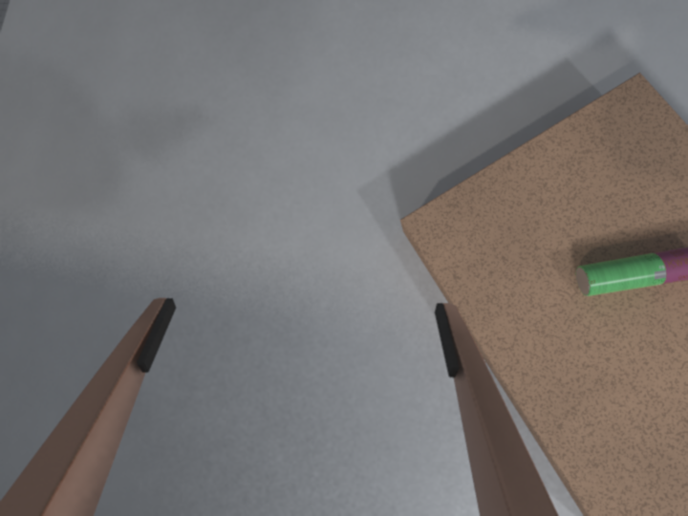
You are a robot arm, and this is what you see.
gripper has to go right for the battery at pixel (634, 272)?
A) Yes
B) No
A
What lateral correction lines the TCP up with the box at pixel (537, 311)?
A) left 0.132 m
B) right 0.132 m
B
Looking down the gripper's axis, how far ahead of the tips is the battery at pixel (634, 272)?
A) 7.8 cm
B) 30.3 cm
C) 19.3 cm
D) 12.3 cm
A
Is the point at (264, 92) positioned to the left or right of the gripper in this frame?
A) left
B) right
A
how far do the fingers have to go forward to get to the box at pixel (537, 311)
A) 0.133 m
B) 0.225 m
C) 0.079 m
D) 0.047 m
C
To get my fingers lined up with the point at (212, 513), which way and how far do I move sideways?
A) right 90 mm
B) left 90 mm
B
